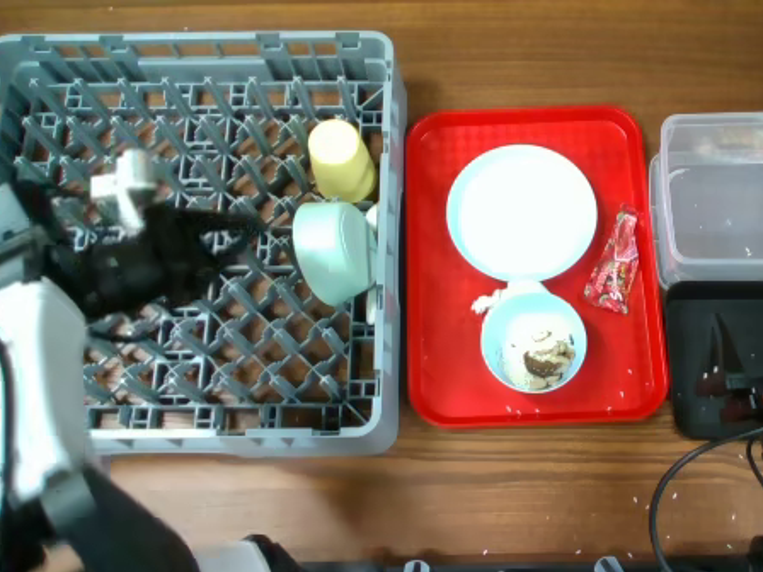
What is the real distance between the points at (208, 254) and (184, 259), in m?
0.049
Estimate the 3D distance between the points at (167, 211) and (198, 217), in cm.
4.2
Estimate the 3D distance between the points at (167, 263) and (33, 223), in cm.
10.2
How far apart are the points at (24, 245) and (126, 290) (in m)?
0.080
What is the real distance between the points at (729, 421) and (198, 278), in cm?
49.8
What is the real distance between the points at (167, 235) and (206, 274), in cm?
5.0
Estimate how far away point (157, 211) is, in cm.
64.3
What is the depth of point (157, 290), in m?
0.661
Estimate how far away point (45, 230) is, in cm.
60.0
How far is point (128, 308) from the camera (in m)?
0.654
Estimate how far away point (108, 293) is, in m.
0.633
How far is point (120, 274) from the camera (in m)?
0.638
